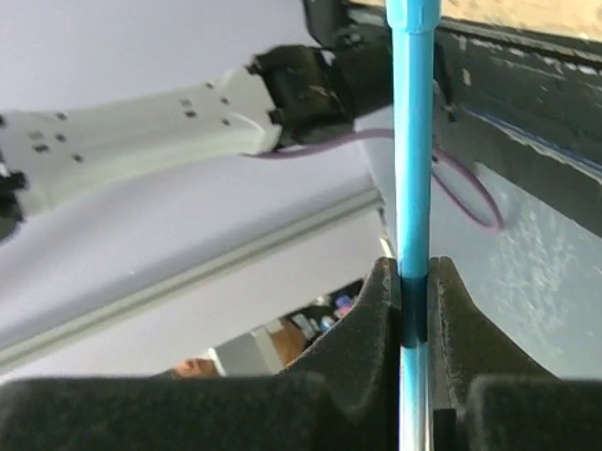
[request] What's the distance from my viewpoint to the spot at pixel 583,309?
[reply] 41.0 cm.
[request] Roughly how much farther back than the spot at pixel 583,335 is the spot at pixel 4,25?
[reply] 32.0 cm.
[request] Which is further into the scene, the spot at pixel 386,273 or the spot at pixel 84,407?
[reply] The spot at pixel 386,273.
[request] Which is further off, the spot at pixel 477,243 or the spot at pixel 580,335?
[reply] The spot at pixel 477,243.
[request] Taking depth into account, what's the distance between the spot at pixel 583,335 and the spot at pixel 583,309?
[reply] 3.0 cm.
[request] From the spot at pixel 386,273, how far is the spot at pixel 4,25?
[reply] 75.3 cm.
